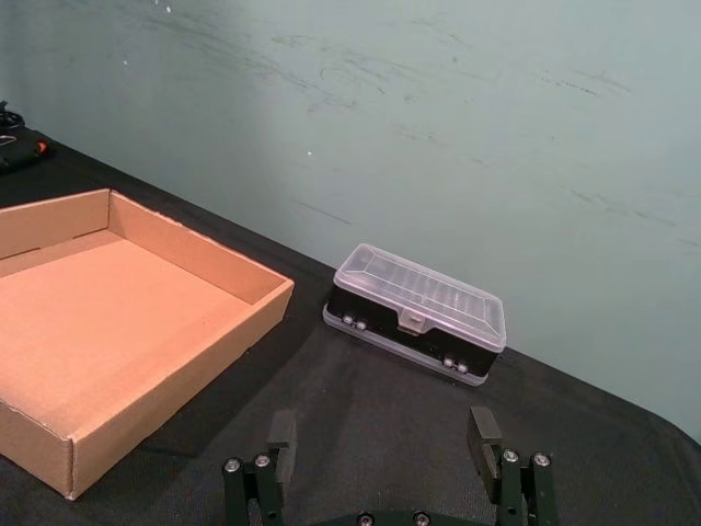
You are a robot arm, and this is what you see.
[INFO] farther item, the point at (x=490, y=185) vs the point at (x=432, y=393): the point at (x=490, y=185)
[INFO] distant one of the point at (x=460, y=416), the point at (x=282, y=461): the point at (x=460, y=416)
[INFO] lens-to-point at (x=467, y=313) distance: 15.1 inches
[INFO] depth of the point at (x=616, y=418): 16.1 inches
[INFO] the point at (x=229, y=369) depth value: 11.9 inches
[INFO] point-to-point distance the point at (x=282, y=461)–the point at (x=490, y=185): 23.7 inches
